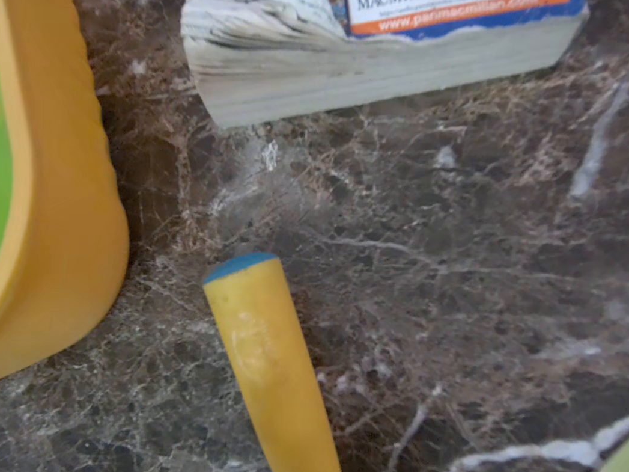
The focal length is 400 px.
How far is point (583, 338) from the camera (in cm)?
13.4
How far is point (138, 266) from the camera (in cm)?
16.9
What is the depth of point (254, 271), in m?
0.119
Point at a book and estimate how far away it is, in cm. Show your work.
Position in the image: (325, 18)
Edges: (181, 27), (580, 27)
Apparent span = 580 − 181 = 399 px
Actual span ≈ 12.8 cm
Distance from the camera = focal length × actual span ÷ apparent span = 400 × 12.8 ÷ 399 = 12.8 cm
